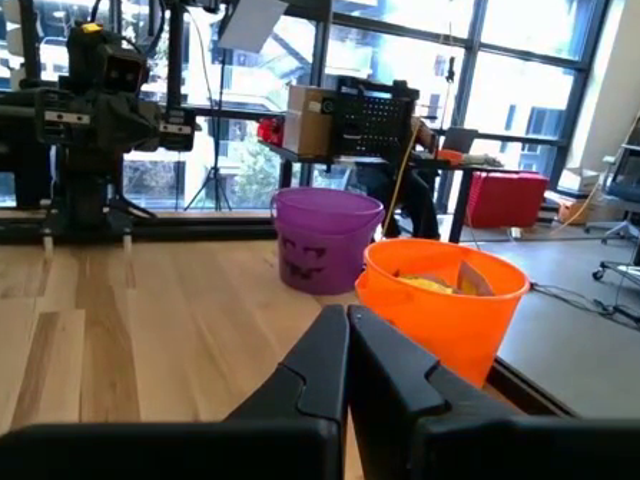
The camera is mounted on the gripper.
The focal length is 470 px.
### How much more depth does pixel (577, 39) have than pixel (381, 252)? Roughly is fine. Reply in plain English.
It's 4.3 m deeper.

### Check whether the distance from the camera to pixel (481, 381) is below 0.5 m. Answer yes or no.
yes

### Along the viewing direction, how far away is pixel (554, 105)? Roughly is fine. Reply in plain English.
4.9 m.

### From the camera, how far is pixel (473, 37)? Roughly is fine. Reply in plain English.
Roughly 4.3 m.

